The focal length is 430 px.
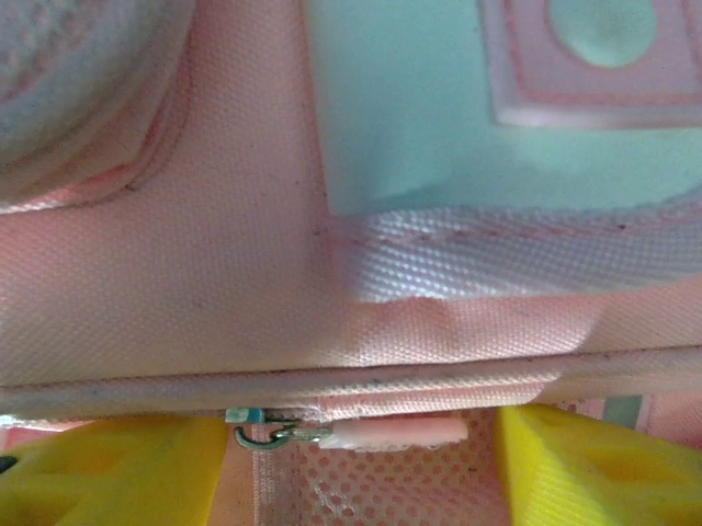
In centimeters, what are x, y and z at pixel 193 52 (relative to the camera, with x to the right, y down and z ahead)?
(-2.4, -3.2, 6.4)

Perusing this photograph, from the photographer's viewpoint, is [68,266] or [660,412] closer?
[68,266]

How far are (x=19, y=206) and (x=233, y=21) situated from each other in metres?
0.04

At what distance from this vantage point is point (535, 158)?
63 mm

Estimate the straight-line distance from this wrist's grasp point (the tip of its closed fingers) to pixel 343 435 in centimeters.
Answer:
1.3

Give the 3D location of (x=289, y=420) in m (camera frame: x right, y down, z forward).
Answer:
(-0.011, 0.029, 0.078)

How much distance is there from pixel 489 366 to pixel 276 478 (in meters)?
0.05

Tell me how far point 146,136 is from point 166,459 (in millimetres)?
50

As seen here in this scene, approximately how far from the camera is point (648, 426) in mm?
89

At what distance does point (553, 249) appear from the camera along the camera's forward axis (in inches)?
2.43

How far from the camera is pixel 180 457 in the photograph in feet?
0.23

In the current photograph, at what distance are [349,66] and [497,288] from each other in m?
0.04

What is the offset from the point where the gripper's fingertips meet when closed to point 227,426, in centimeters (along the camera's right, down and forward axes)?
(-2.6, -0.1, -0.6)

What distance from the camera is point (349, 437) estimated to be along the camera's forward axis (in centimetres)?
8.1

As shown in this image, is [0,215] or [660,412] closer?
[0,215]

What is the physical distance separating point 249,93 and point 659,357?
0.264 feet

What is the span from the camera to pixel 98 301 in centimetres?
6.4

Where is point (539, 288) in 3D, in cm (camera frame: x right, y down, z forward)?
(2.7, 0.4, 6.2)

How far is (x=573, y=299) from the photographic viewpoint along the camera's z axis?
0.222ft

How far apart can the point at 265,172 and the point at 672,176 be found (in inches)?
2.42

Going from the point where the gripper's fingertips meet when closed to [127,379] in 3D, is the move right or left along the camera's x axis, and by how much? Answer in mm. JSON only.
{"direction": "left", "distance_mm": 38}

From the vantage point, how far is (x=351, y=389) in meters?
0.07

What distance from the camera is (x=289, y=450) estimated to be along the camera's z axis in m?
0.09
